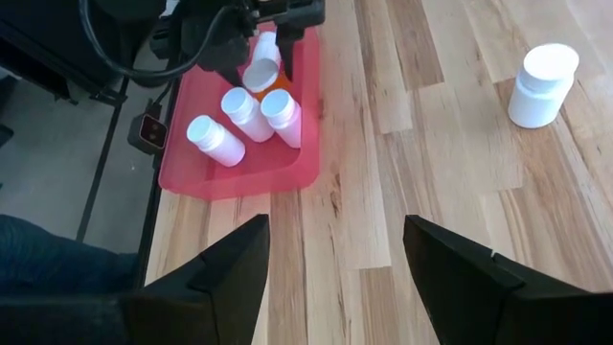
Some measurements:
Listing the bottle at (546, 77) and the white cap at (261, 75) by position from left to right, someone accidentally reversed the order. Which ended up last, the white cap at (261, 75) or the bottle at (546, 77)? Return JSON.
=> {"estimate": "the white cap"}
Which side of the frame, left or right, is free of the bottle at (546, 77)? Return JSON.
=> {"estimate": "left"}
